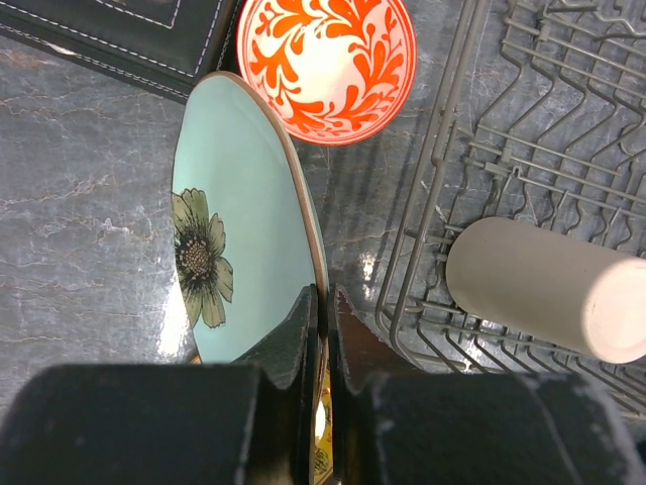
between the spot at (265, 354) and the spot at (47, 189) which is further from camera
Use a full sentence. From the camera's viewpoint, the farther of the spot at (265, 354) and the spot at (47, 189) is the spot at (47, 189).
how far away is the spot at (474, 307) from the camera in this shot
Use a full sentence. Judging by eye, the spot at (474, 307) is 31.5 centimetres from the camera.
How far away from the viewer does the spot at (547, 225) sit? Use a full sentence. The depth of the spot at (547, 225) is 35.7 centimetres.
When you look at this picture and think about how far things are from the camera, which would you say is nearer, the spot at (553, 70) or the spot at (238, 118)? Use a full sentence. Comparing the spot at (553, 70) with the spot at (238, 118), the nearer to the camera is the spot at (238, 118).
